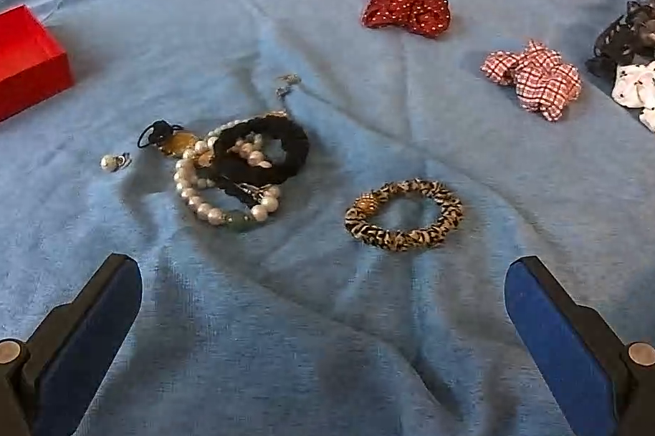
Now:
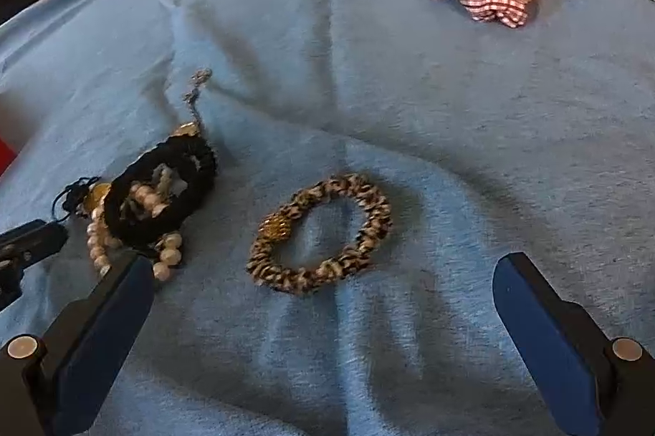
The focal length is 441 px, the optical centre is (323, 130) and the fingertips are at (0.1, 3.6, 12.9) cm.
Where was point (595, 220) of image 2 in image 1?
[592, 252]
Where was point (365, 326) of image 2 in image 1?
[438, 281]
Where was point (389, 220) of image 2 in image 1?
[461, 215]
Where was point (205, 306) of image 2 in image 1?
[297, 247]
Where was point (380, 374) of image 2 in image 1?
[451, 314]
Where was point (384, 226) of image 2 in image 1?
[458, 218]
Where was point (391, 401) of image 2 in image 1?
[459, 334]
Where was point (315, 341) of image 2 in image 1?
[396, 287]
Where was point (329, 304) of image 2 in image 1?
[407, 264]
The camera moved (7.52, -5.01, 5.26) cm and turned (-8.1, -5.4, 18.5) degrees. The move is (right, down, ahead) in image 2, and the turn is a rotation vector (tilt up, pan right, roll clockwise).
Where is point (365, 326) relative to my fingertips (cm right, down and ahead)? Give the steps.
In image 1: (438, 281)
Lens distortion: large, but it mostly cancels out here
Corrected for the turn = (438, 281) rotated by (8.1, 5.4, -18.5) degrees = (511, 169)
Shift in y = 169 − 326 = -157 px
Pixels from centre = 169 − 130 = 39 px
Depth = (focal length × move down − pixels from centre × move ahead) / shift = (441 × (-5.01) − 39 × 5.26) / (-157) = (-2209.41 − 205.14) / (-157) = -2414.55 / (-157) = 15.4 cm
Right of the camera ≈ 1.6 cm
Down from the camera ≈ 7.4 cm
From the fingertips = (right, down, depth) − fingertips = (1.6, 7.4, 15.4) − (0.1, 3.6, 12.9) = (1.5, 3.8, 2.5) cm
If I closed now, would that point be between the fingertips? no
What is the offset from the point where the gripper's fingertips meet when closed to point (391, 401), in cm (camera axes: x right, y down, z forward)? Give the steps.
In image 1: (459, 334)
Lens distortion: too large to triangulate
Depth ≈ 12.1 cm
Right of the camera ≈ 2.2 cm
Down from the camera ≈ 8.7 cm
From the fingertips = (right, down, depth) − fingertips = (2.2, 8.7, 12.1) − (0.1, 3.6, 12.9) = (2.1, 5.1, -0.8) cm
If I closed now, would that point be between the fingertips? no
